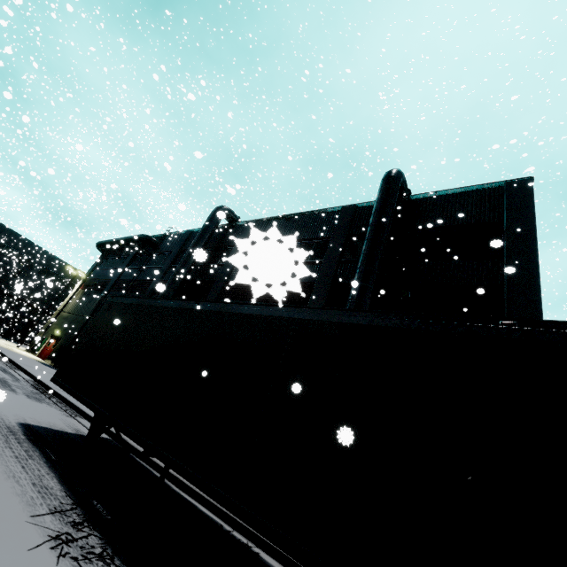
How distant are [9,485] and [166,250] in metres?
24.5

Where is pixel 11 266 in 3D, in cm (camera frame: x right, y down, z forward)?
(-4547, -289, 4747)

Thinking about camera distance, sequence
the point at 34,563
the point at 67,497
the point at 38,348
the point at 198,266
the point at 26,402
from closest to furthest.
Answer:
1. the point at 34,563
2. the point at 67,497
3. the point at 26,402
4. the point at 198,266
5. the point at 38,348

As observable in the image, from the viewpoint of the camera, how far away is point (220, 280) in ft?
64.3

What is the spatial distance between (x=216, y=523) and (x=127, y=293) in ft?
79.4

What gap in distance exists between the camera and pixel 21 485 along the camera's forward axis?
4.66 meters

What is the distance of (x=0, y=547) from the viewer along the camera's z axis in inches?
126

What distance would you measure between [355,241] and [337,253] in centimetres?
136

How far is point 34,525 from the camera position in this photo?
149 inches

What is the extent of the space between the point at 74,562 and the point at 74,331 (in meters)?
28.6

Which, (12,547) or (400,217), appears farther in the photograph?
(400,217)

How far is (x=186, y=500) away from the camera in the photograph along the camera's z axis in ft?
22.1

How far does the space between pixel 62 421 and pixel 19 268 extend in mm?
54282

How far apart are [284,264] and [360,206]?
17683mm

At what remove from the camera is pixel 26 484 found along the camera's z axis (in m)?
4.74

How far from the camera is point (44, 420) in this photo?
8.85 m

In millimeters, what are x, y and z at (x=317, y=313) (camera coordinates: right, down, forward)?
(533, 464, 4430)

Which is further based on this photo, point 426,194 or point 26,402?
point 426,194

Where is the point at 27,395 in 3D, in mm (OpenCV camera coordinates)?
(-10142, 4432, 11211)

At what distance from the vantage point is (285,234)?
19.3 meters

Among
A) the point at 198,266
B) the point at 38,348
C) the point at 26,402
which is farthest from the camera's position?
the point at 38,348

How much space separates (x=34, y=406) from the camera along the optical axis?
32.9 ft

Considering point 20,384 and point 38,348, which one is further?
point 38,348
